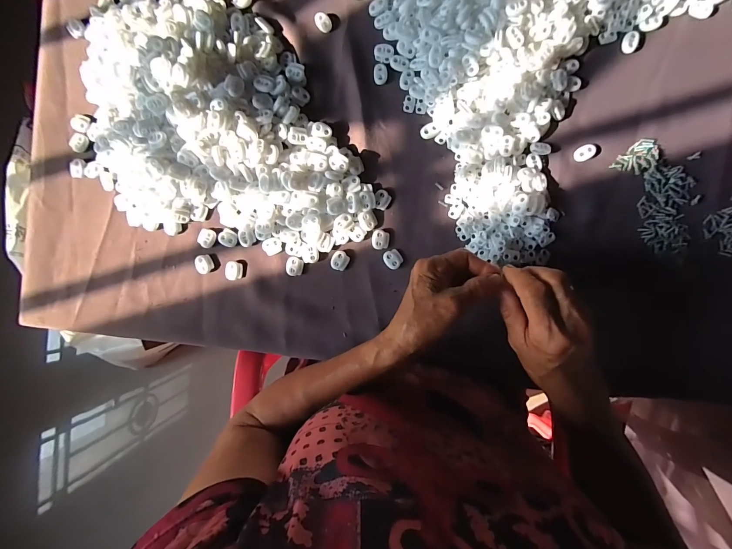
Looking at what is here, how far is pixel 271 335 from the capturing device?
40.7 cm

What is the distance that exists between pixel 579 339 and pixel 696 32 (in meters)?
0.385

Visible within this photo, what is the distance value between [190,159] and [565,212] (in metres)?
0.425

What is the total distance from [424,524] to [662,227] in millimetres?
394

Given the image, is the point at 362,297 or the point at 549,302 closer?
the point at 549,302

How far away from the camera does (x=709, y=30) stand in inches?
14.52

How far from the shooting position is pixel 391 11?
1.252 ft

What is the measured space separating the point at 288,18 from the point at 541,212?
36.0 centimetres

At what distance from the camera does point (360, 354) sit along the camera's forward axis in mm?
314

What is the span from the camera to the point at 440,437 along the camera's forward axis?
0.859 ft

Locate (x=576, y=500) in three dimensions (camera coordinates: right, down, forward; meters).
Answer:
(0.147, 0.157, 0.236)

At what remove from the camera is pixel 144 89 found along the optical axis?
36.8cm

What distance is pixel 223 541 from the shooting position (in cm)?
20.0

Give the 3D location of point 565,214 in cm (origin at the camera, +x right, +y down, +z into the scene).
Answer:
(22.3, -6.7, 38.0)

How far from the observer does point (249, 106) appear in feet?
1.237

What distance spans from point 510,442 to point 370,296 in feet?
0.655

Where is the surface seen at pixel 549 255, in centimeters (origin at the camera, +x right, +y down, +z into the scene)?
(20.7, -2.2, 38.3)

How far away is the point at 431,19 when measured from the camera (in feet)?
1.193

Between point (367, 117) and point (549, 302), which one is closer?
point (549, 302)

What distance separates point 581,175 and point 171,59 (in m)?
0.460
